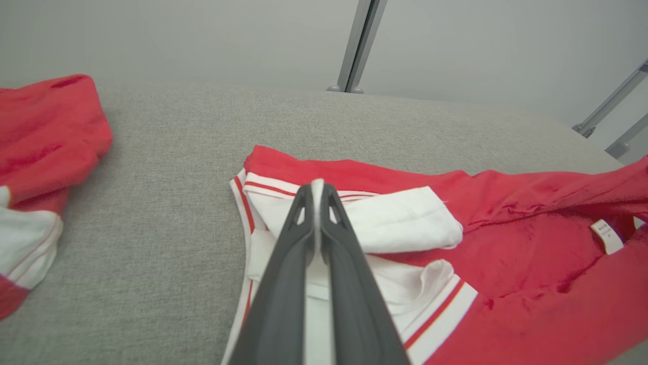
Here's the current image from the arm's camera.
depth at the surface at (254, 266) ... 16 cm
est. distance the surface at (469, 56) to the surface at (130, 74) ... 86 cm
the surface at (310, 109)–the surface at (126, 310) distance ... 27 cm
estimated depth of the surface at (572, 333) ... 16 cm
